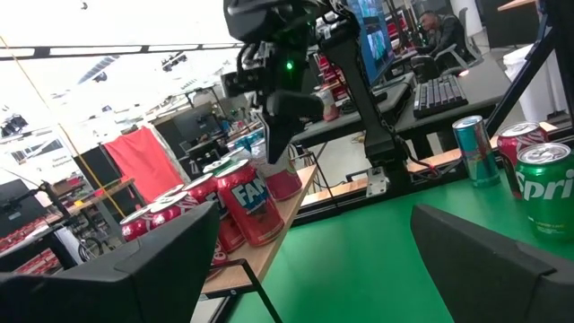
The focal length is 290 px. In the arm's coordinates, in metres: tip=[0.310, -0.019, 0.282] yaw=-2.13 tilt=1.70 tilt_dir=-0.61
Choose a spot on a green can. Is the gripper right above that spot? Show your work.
Green can: pixel (544, 166)
Going straight down, the gripper lands: below the picture
Offset right in the picture: about 0.267 m
Offset up in the picture: about 0.247 m
Picture right, in the arm's axes = (cos(yaw), sin(yaw)) = (cos(-2.13), sin(-2.13)) = (-0.531, -0.848)
Picture up, in the arm's axes = (-sin(yaw), cos(yaw)) = (0.848, -0.531)
Move = offset right * picture right + offset up * picture up = 0.267 * (-0.531, -0.848) + 0.247 * (0.848, -0.531) = (0.068, -0.358) m
New position = tip + move = (0.310, -0.019) + (0.068, -0.358) = (0.378, -0.377) m
Length of the move = sqrt(0.068^2 + (-0.358)^2) = 0.364 m
Lined up (within 0.02 m)? 0.364 >= 0.02, so no
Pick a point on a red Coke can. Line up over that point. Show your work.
Red Coke can: pixel (202, 188)
Going straight down, the gripper lands: below the picture
Offset right in the picture: about -0.165 m
Offset up in the picture: about 0.315 m
Picture right, in the arm's axes = (cos(yaw), sin(yaw)) = (cos(-2.13), sin(-2.13)) = (-0.531, -0.848)
Picture up, in the arm's axes = (-sin(yaw), cos(yaw)) = (0.848, -0.531)
Move = offset right * picture right + offset up * picture up = -0.165 * (-0.531, -0.848) + 0.315 * (0.848, -0.531) = (0.355, -0.027) m
New position = tip + move = (0.310, -0.019) + (0.355, -0.027) = (0.665, -0.046) m
Length of the move = sqrt(0.355^2 + (-0.027)^2) = 0.356 m
Lined up before the move (within 0.02 m)? 0.356 >= 0.02, so no
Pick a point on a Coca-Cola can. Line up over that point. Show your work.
Coca-Cola can: pixel (168, 207)
Going straight down, the gripper lands: below the picture
Offset right in the picture: about -0.193 m
Offset up in the picture: about 0.254 m
Picture right, in the arm's axes = (cos(yaw), sin(yaw)) = (cos(-2.13), sin(-2.13)) = (-0.531, -0.848)
Picture up, in the arm's axes = (-sin(yaw), cos(yaw)) = (0.848, -0.531)
Move = offset right * picture right + offset up * picture up = -0.193 * (-0.531, -0.848) + 0.254 * (0.848, -0.531) = (0.318, 0.029) m
New position = tip + move = (0.310, -0.019) + (0.318, 0.029) = (0.628, 0.010) m
Length of the move = sqrt(0.318^2 + 0.029^2) = 0.319 m
Lined up before the move (within 0.02 m)? 0.319 >= 0.02, so no
